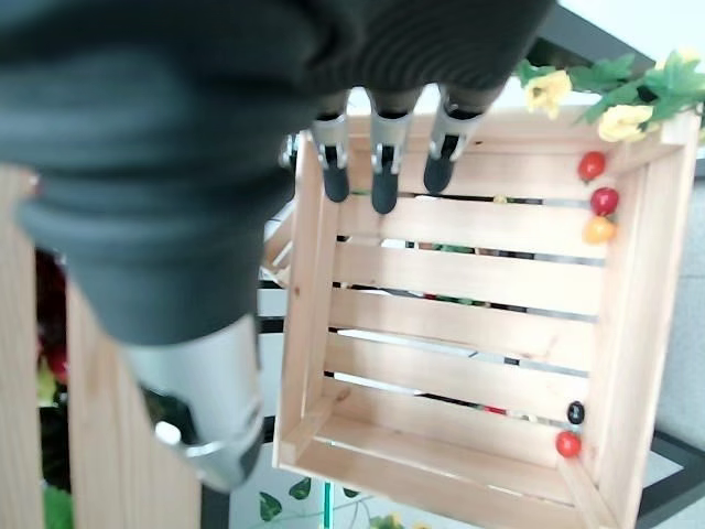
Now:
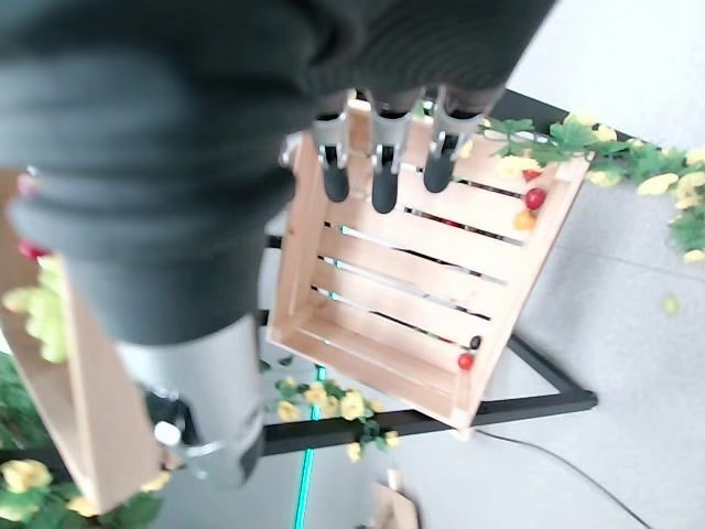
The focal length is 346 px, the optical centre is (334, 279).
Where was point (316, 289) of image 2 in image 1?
[332, 375]
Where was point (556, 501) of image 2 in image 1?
out of view
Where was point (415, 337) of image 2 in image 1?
[483, 421]
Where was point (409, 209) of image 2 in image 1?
[439, 246]
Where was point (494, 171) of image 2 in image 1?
[538, 179]
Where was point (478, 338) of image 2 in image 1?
[579, 406]
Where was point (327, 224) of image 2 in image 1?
[337, 284]
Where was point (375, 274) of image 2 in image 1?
[408, 339]
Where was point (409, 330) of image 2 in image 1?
[473, 411]
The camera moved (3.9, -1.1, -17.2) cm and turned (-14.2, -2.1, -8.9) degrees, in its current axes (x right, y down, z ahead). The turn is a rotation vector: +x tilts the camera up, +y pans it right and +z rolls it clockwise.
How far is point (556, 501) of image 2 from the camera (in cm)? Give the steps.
Match in image 1: out of view, so can't triangulate
Depth ≈ 81.6 cm
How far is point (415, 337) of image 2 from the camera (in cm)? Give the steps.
Match in image 1: (483, 421)
Lens distortion: small
With the camera's turn undone = (483, 421) rotated by (14.2, 2.1, 8.9) degrees = (471, 350)
Parallax in x = 471 - 415 = 56 px
Pixels from centre = 471 - 334 = 137 px
Depth = (focal length × move right - pixels from centre × move ahead) / parallax = (346 × 3.9 - 137 × (-17.2)) / 56 = (1349.4 - (-2356.4)) / 56 = 3705.8 / 56 = 66.2 cm
